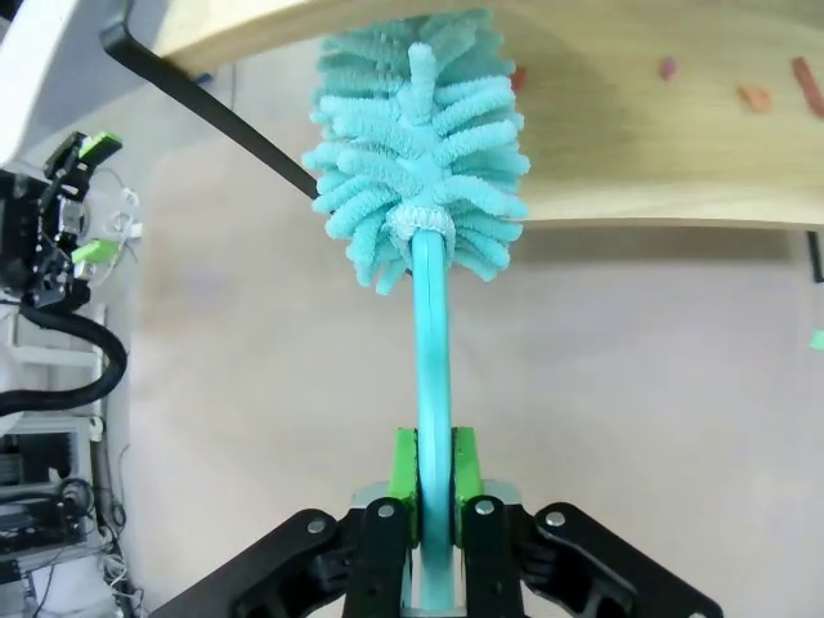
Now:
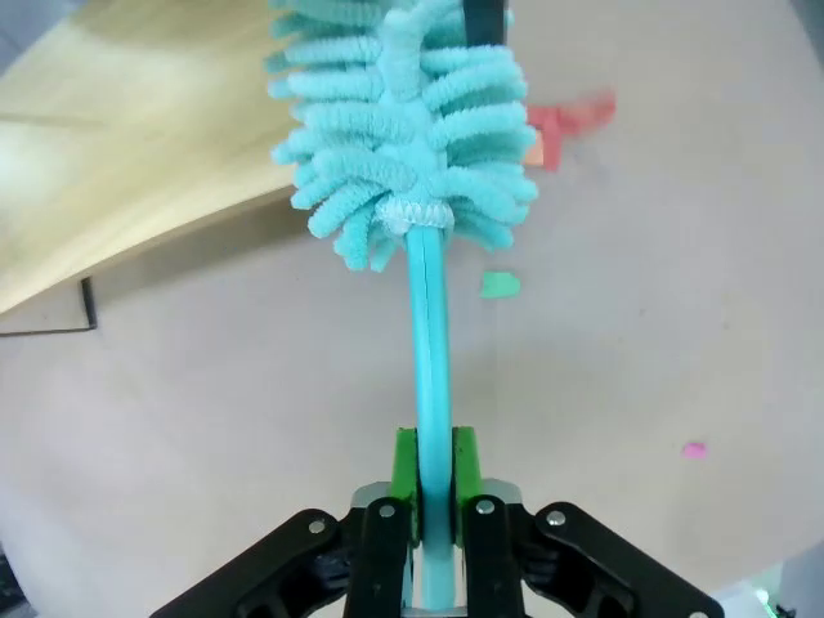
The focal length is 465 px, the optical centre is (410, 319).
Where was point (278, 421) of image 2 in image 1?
[637, 421]
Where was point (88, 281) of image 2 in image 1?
hidden
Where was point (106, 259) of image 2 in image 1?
[685, 220]
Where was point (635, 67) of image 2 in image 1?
out of view
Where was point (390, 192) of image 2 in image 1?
moved
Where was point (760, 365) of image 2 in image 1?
out of view
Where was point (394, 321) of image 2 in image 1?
[752, 351]
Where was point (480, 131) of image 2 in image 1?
moved
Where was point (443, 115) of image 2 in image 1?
moved
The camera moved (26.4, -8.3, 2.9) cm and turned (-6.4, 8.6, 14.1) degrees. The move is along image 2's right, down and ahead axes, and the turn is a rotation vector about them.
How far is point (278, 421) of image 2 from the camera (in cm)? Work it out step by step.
Same point in image 1: (637, 421)
Lens distortion: too large to triangulate
Depth by eye ≈ 37.3 cm
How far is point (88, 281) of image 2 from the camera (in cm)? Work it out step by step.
Same point in image 1: hidden, so can't triangulate
Depth by eye ≈ 39.6 cm
